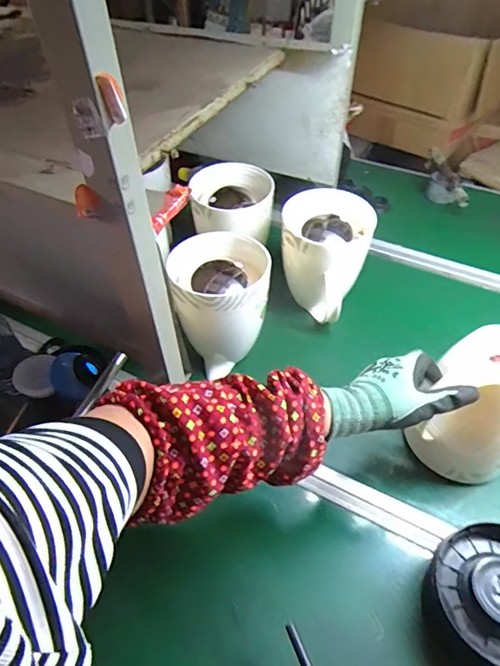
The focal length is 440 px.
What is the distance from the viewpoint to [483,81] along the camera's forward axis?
113.1 centimetres

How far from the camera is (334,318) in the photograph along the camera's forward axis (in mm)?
710

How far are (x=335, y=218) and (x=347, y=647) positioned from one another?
0.583 meters

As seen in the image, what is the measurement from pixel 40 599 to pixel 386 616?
415 millimetres

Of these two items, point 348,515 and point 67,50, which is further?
point 348,515

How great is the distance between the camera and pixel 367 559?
0.538 metres

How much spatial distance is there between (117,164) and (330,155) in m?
0.577

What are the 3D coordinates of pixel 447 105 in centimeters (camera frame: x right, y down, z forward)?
(52.6, -60.6, 117.8)

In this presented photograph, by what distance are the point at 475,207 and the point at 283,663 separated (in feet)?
3.038

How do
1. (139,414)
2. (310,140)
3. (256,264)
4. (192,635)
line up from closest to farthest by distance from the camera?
(139,414), (192,635), (256,264), (310,140)

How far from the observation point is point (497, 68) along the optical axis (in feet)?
3.663

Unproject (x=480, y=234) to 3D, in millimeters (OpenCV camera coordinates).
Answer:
(511, -218, 981)

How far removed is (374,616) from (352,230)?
525 mm

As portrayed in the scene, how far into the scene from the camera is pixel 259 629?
49.5cm

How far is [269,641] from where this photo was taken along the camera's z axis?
487mm

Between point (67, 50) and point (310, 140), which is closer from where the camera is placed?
point (67, 50)

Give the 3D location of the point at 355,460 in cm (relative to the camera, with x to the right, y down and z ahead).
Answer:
(15.2, 18.4, 63.9)

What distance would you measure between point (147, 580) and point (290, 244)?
0.492 m

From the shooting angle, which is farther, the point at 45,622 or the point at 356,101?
the point at 356,101

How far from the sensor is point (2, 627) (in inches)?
7.56

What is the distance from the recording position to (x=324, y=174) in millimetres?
835

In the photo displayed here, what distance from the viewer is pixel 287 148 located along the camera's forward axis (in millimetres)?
815

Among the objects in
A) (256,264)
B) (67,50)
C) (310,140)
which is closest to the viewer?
(67,50)
